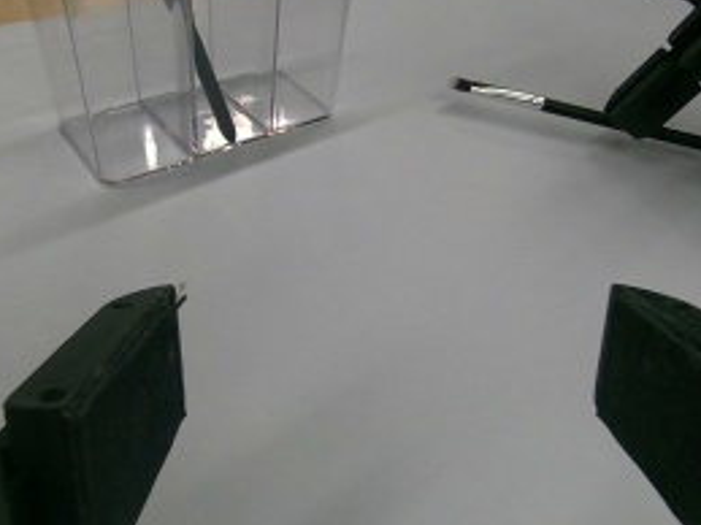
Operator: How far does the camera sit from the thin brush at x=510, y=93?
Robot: 34.6 cm.
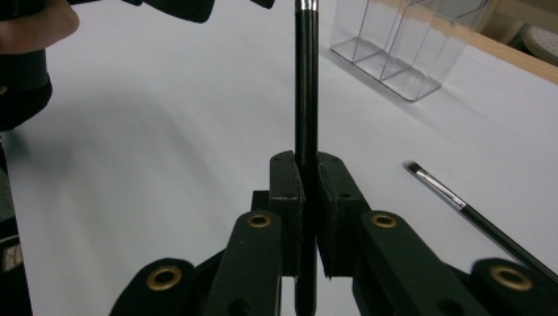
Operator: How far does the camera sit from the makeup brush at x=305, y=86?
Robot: 7.7 cm.
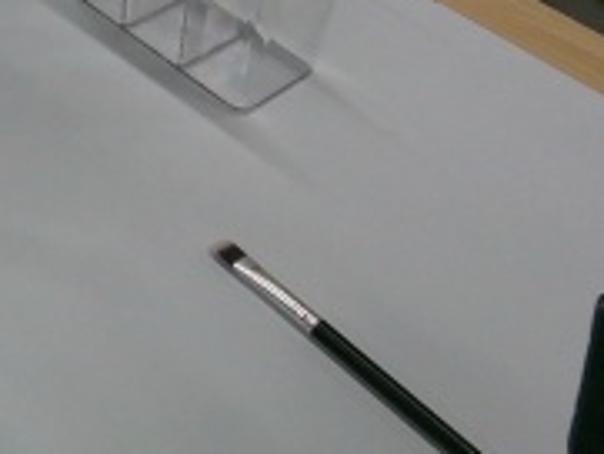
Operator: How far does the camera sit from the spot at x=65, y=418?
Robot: 23.1 cm.
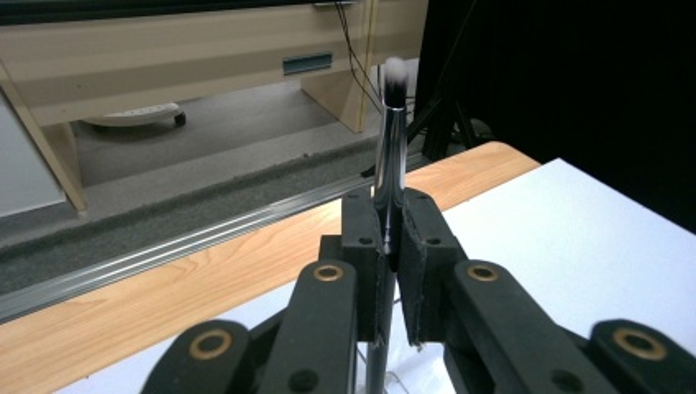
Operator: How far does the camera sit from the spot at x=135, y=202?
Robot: 127.7 cm.
